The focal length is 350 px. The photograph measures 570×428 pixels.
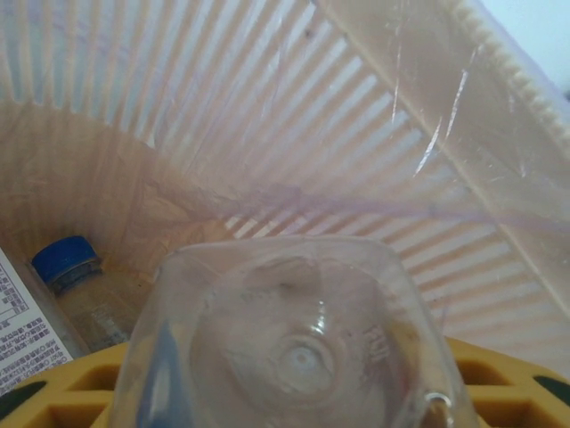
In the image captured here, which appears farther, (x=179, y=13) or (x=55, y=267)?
(x=55, y=267)

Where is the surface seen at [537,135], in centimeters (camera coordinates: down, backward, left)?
(-1.4, -6.5, -4.9)

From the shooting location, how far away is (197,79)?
10.0 centimetres

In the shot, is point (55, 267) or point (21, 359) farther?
point (55, 267)

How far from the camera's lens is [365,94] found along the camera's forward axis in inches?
3.09

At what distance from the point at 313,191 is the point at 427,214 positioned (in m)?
0.031

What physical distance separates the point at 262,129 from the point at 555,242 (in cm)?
7.3

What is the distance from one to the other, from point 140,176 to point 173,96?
42mm

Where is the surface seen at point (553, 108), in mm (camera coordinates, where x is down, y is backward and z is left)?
(-19, -63, -50)

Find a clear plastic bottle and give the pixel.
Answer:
[294, 339]

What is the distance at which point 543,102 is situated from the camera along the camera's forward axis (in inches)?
2.48

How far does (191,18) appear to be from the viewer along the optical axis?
0.087 m

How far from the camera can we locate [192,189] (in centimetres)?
12.7

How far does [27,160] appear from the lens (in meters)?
0.133

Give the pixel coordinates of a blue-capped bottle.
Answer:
(64, 260)

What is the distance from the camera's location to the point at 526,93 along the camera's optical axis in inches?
2.51

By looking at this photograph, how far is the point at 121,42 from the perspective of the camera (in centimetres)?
9.6

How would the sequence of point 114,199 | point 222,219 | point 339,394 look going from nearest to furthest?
point 339,394
point 222,219
point 114,199

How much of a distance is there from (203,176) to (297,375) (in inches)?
3.04
